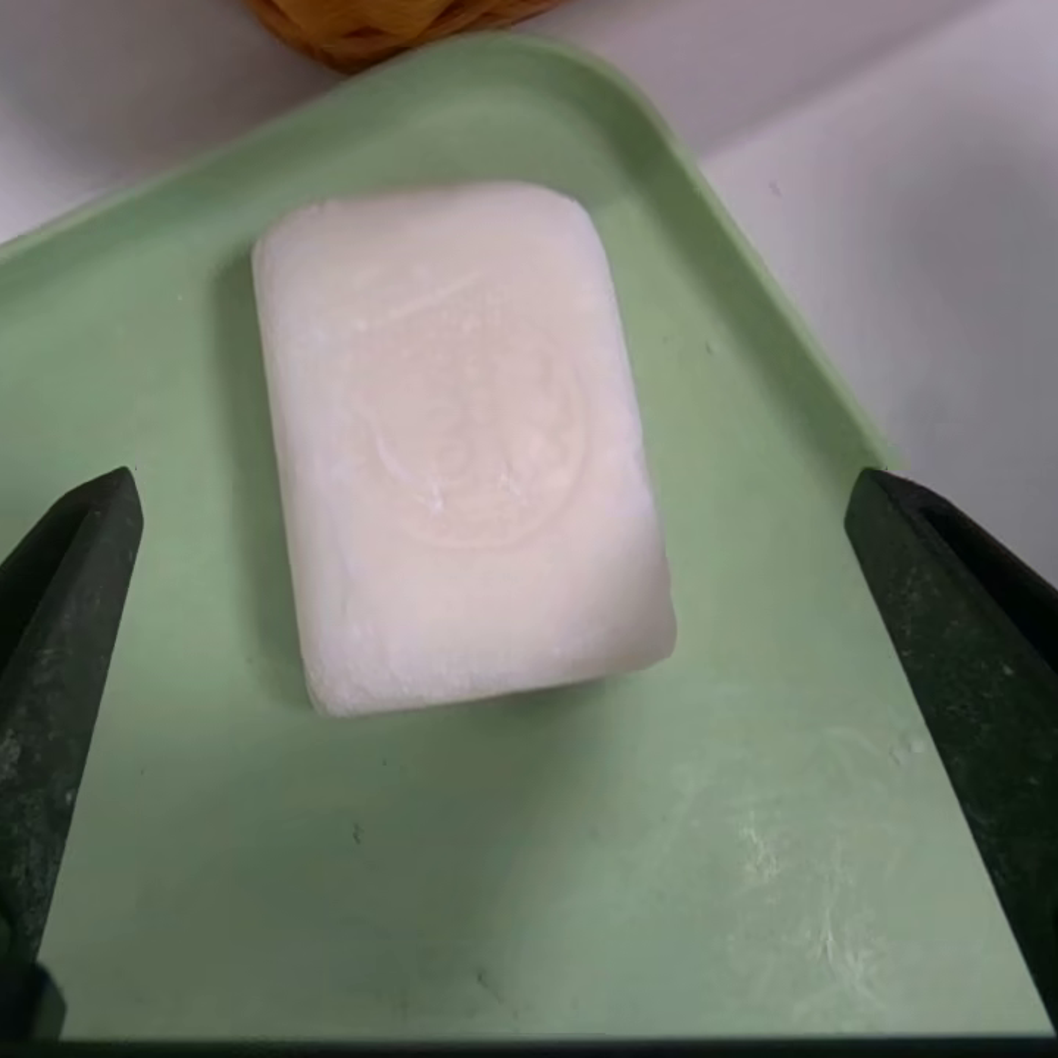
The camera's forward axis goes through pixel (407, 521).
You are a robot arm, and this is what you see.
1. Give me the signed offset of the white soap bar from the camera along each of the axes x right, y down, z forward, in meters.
0.009, -0.005, 0.148
